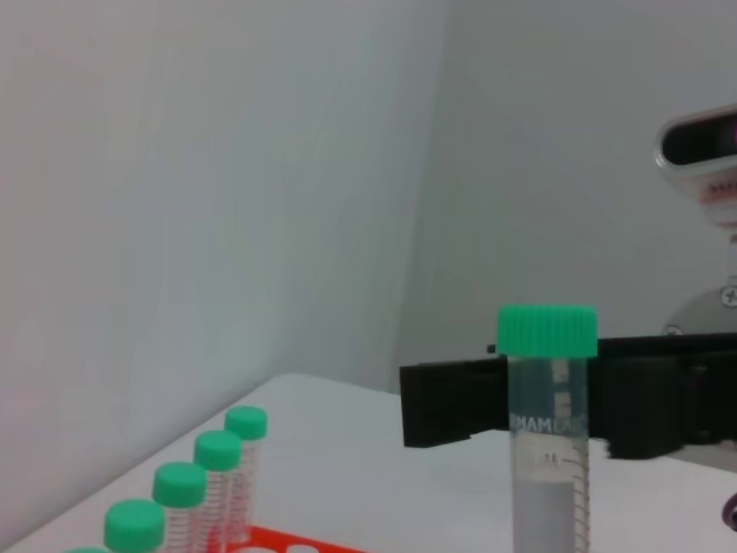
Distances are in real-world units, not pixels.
What is the Euclidean distance between the point at (x=703, y=503) and the point at (x=98, y=448)? Tell me briefly.
=> Roughly 48.2cm.
closest to cam between the point at (x=98, y=448) and the point at (x=703, y=503)? Tell me briefly.
=> the point at (x=98, y=448)
What's the depth to the point at (x=434, y=488)? Tell me briefly.
=> Roughly 63.6cm from the viewpoint.
Find the depth of the point at (x=161, y=109). Tell me briefly.
=> Looks like 54.0cm.
What's the camera depth reading for the point at (x=20, y=188)? Tell me briefly.
=> About 43.9cm from the camera.
Of the point at (x=503, y=295) and the point at (x=681, y=543), which sits deeper in the scene? Answer in a sentence.
=> The farther one is the point at (x=503, y=295).
how far away is the point at (x=681, y=543) from the point at (x=20, y=188)
Tell me briefly.
=> ~51.5cm
